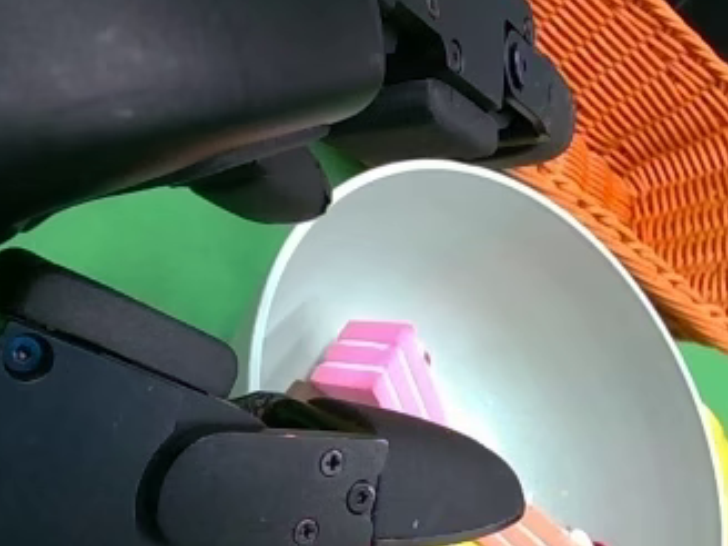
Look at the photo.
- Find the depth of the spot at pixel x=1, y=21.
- 0.07 meters
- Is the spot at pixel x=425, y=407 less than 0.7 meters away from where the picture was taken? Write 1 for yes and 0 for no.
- 1
